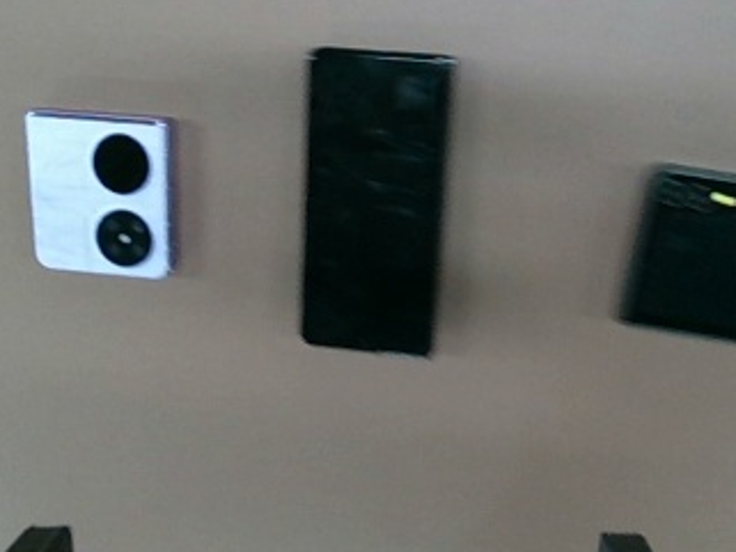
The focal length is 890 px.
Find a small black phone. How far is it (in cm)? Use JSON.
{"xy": [374, 104], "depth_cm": 43.0}
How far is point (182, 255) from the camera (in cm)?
47.6
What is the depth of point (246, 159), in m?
0.457
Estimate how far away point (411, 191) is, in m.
0.440
